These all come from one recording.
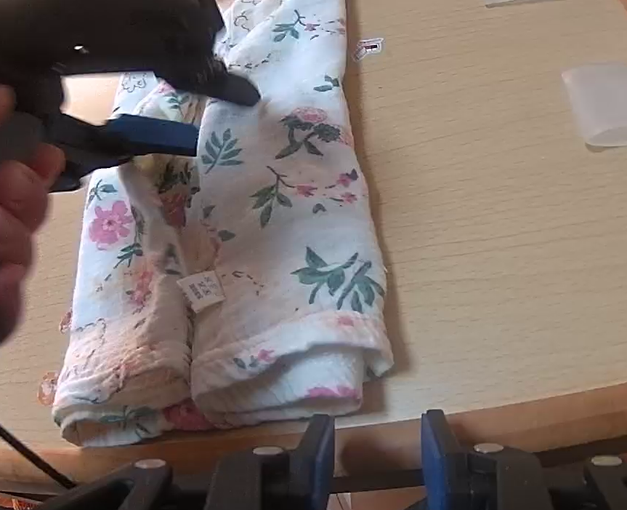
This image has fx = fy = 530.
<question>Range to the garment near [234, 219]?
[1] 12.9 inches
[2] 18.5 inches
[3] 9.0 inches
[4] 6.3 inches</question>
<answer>[3]</answer>
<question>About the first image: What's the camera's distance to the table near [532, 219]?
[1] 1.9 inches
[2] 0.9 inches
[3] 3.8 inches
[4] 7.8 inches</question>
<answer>[4]</answer>
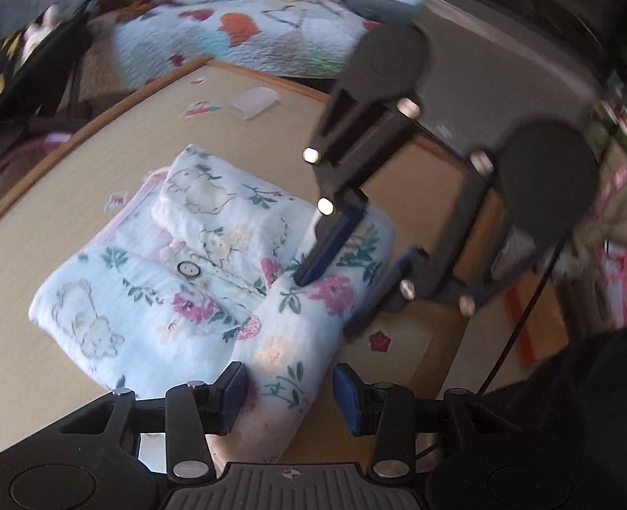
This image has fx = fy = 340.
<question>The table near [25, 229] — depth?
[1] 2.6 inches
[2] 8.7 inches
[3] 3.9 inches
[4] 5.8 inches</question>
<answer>[2]</answer>
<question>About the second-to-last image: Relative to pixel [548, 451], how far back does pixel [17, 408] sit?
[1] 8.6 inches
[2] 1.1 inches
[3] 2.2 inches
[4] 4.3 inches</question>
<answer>[4]</answer>
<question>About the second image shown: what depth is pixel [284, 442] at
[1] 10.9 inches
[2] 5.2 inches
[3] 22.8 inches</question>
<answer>[2]</answer>
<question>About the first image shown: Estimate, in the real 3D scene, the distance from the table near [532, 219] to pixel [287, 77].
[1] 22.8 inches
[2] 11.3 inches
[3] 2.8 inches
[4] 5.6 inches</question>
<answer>[4]</answer>
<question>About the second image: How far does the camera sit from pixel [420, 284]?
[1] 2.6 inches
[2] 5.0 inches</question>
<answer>[2]</answer>
